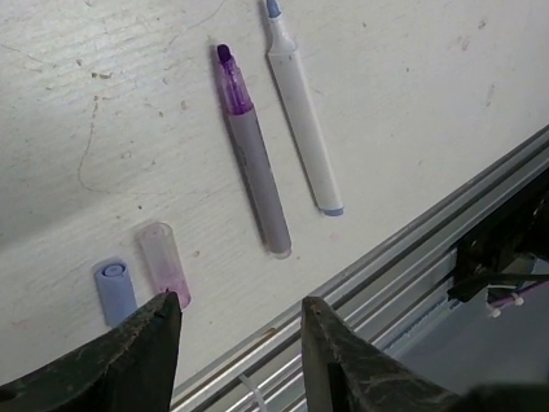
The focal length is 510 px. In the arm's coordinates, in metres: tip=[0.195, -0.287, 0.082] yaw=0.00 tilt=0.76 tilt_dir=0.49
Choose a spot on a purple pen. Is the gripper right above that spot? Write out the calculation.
Purple pen: pixel (247, 137)
Where the gripper would land: (129, 220)
Gap right in the image: about 0.050 m
Gap up in the image: about 0.024 m
Image right, in the arm's axes = (cos(yaw), sin(yaw)) = (cos(0.00), sin(0.00)) = (1.000, 0.000)
Image up, in the arm's axes = (-sin(yaw), cos(yaw)) = (0.000, 1.000)
Move = gap right * image right + gap up * image up = 0.050 * (1.000, 0.000) + 0.024 * (0.000, 1.000) = (0.050, 0.024) m
New position = tip + move = (0.195, -0.287) + (0.050, 0.024) = (0.245, -0.263) m
Length of the move = sqrt(0.050^2 + 0.024^2) = 0.055 m
Lined up (within 0.02 m)? 0.055 >= 0.02, so no
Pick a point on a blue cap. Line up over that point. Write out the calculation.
Blue cap: pixel (113, 280)
Where the gripper would land: (129, 220)
Gap right in the image: about -0.013 m
Gap up in the image: about -0.018 m
Image right, in the arm's axes = (cos(yaw), sin(yaw)) = (cos(0.00), sin(0.00)) = (1.000, 0.000)
Image up, in the arm's axes = (-sin(yaw), cos(yaw)) = (0.000, 1.000)
Move = gap right * image right + gap up * image up = -0.013 * (1.000, 0.000) + (-0.018) * (0.000, 1.000) = (-0.013, -0.018) m
New position = tip + move = (0.195, -0.287) + (-0.013, -0.018) = (0.182, -0.305) m
Length of the move = sqrt((-0.013)^2 + (-0.018)^2) = 0.022 m
Already lined up (within 0.02 m)? 0.022 >= 0.02, so no
